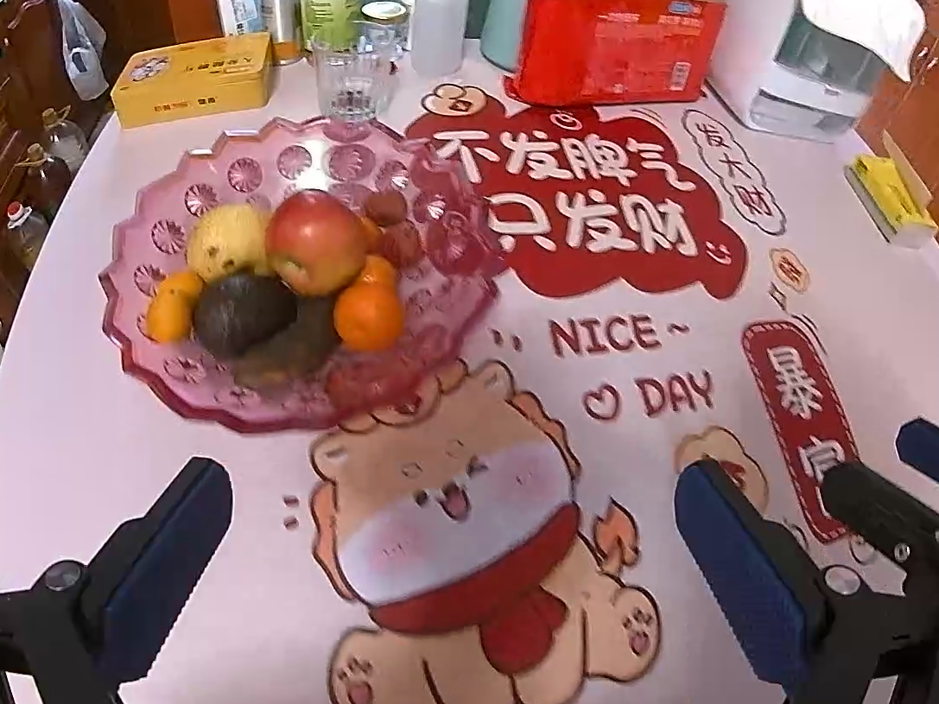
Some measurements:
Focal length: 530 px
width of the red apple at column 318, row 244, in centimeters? 6.6 centimeters, roughly.
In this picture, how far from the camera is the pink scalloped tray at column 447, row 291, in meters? 0.360 meters from the camera.
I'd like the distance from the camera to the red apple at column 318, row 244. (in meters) Approximately 0.319 meters.
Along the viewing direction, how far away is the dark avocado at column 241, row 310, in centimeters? It's 31.6 centimeters away.
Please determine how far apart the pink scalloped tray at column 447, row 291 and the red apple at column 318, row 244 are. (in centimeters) 9.4 centimeters or so.
